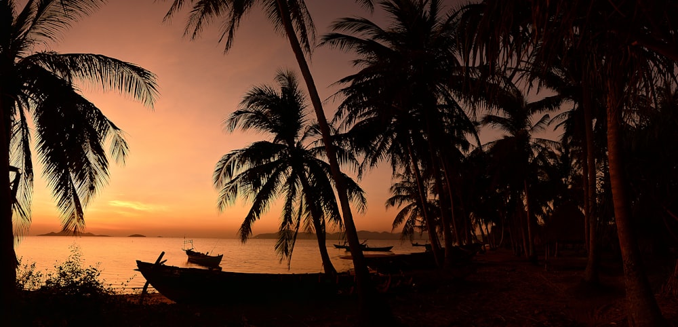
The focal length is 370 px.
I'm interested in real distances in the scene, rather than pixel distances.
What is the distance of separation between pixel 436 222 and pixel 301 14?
30732 mm

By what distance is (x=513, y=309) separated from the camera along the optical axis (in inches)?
391

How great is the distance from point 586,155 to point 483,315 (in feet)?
30.0

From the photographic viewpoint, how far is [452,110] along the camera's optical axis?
595 inches

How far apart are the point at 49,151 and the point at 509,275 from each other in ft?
54.3

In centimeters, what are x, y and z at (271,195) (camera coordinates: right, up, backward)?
(-272, -130, -1505)

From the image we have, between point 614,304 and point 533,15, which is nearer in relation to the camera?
point 533,15

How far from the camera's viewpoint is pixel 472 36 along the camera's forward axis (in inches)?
183

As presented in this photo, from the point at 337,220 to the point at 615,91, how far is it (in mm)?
10529

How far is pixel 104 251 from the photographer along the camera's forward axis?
7675 centimetres

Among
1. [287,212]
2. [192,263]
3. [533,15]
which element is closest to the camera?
[533,15]

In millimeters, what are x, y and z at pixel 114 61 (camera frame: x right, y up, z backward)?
(-5105, 2325, -8516)

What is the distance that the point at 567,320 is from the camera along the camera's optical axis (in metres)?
8.53

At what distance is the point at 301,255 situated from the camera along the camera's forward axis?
227 ft

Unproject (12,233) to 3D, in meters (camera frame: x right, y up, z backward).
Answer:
(-5.63, -1.21, -6.45)

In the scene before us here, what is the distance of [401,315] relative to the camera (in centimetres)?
970

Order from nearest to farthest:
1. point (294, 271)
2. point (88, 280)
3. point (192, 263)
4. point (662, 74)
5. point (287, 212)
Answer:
point (662, 74)
point (88, 280)
point (287, 212)
point (294, 271)
point (192, 263)

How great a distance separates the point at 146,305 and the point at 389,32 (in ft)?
38.9

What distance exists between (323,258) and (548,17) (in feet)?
43.6

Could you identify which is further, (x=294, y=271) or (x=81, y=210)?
(x=294, y=271)

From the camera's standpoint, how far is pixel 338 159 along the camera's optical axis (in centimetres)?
1526

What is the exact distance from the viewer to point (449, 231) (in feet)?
46.9

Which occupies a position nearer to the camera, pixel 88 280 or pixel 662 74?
pixel 662 74
